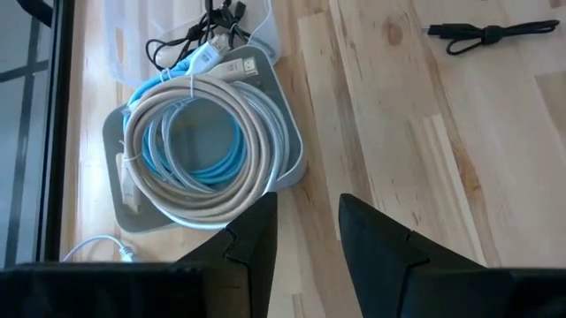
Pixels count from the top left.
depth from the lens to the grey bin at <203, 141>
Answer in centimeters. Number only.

35.9

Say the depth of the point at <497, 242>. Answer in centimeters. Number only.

26.7

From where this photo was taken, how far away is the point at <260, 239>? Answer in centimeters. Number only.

7.0

